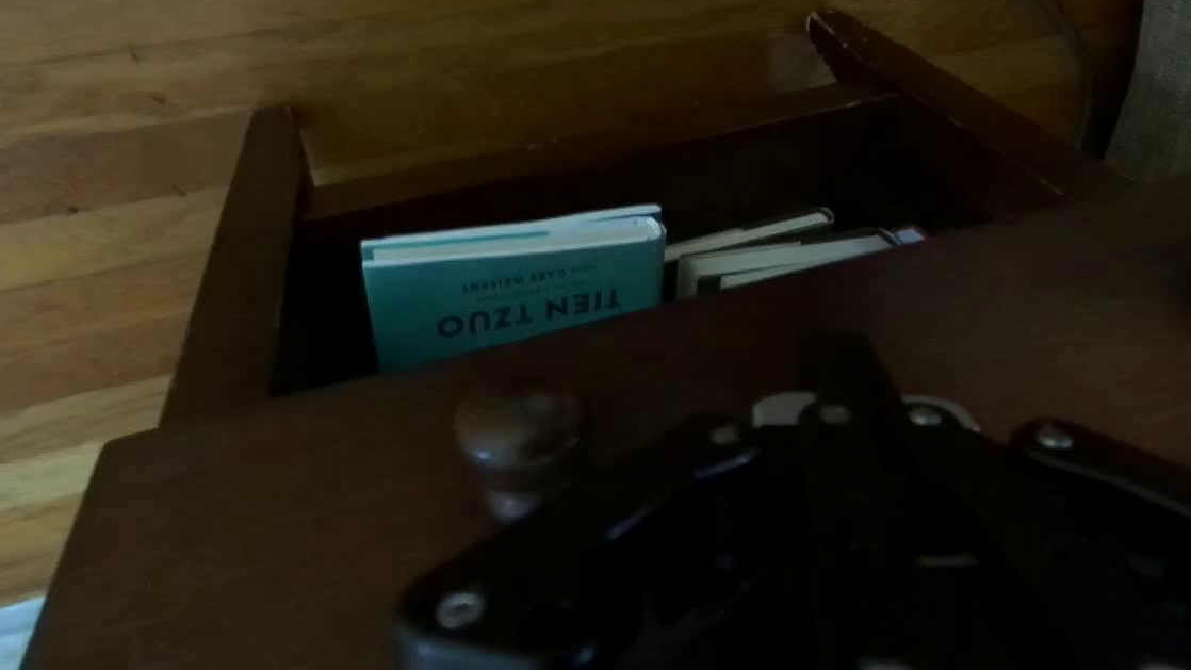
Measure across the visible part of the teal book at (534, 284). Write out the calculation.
True span: about 15.6 cm
Opposite edges: (369, 306), (661, 268)
Apparent span = sqrt((661 - 369)^2 + (306 - 268)^2) = 294 px
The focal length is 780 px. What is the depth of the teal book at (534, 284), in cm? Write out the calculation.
Depth = focal length * true span / apparent span = 780 * 15.6 / 294 = 41.4 cm
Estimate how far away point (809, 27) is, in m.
0.643
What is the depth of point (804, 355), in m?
0.158
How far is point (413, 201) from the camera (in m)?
0.442
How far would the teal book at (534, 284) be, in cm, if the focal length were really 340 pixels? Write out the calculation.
Depth = focal length * true span / apparent span = 340 * 15.6 / 294 = 18.0 cm
